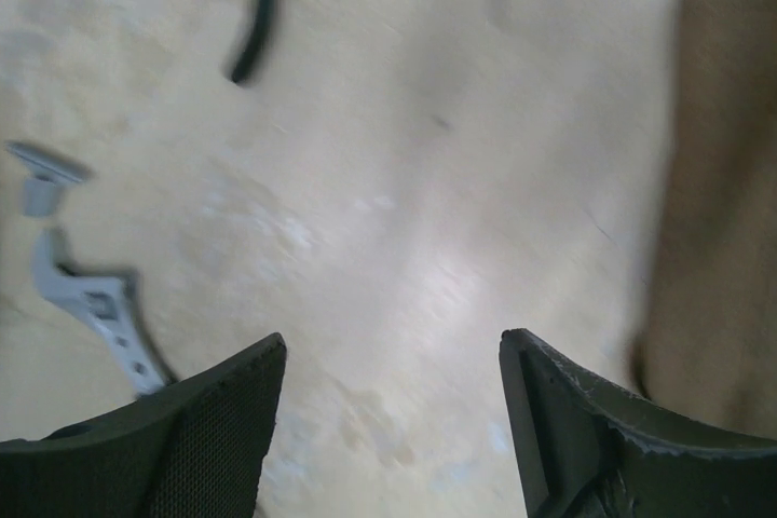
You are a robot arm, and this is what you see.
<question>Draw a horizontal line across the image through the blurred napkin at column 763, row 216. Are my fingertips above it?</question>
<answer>No.</answer>
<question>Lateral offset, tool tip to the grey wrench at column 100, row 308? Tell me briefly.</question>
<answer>7.9 inches left or so.</answer>
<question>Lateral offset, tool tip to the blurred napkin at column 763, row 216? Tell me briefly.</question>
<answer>7.0 inches right or so.</answer>
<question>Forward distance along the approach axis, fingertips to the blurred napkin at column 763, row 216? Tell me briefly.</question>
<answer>Approximately 3.5 inches.</answer>
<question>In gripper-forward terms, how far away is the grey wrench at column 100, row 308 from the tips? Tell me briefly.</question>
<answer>Looks like 3.8 inches.</answer>
